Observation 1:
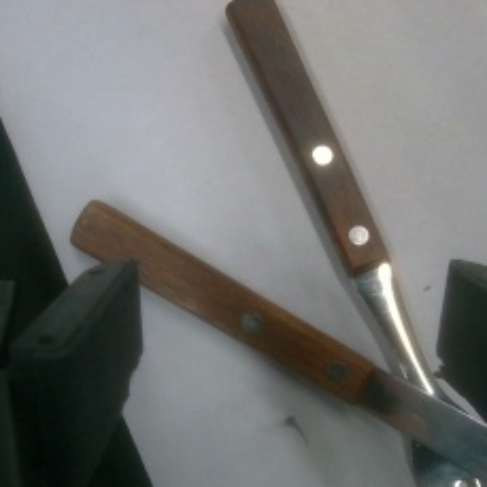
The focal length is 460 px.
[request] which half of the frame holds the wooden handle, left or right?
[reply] left
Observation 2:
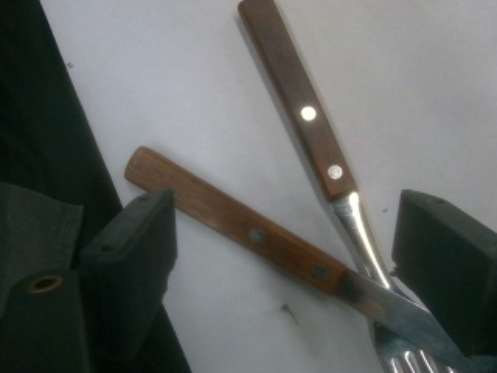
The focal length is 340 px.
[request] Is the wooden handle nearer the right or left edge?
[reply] left
